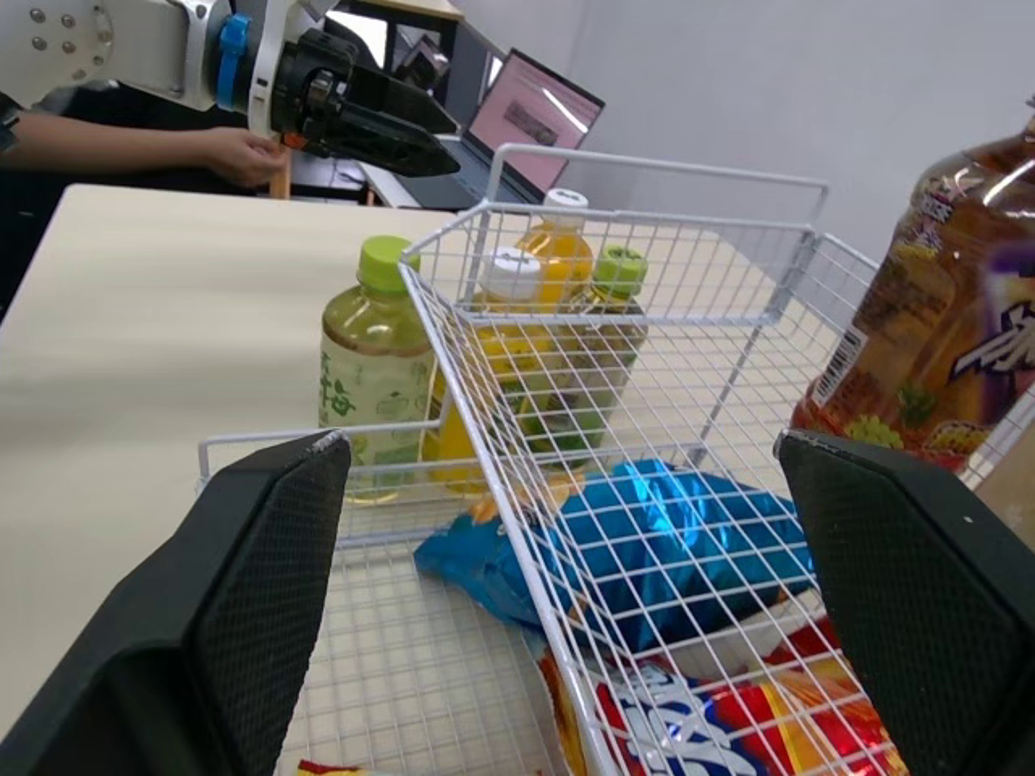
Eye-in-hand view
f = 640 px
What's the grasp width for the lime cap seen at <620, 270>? roughly 29 millimeters
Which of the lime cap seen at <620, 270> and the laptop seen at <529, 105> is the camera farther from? It would be the laptop.
